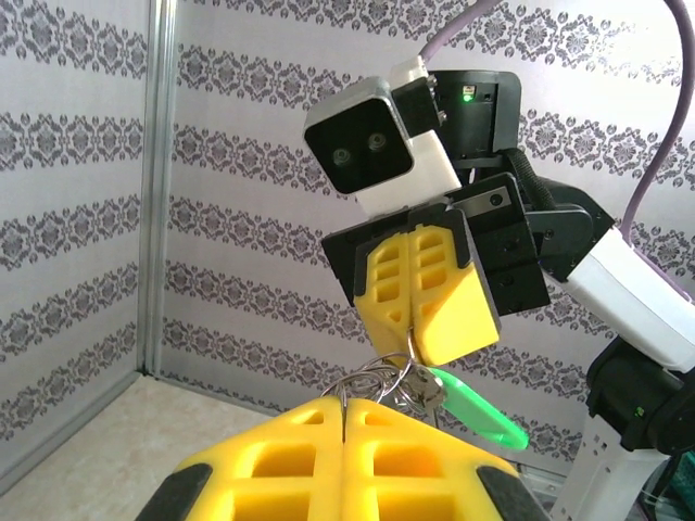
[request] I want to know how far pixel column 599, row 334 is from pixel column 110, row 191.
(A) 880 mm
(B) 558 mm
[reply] A
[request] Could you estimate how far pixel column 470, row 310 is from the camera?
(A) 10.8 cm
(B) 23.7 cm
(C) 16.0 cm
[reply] C
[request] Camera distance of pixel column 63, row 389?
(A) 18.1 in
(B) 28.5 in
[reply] B
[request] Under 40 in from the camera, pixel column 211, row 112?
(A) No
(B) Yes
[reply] B
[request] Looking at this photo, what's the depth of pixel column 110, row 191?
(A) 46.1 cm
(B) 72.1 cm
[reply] B
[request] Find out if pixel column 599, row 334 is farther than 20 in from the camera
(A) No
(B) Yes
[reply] B
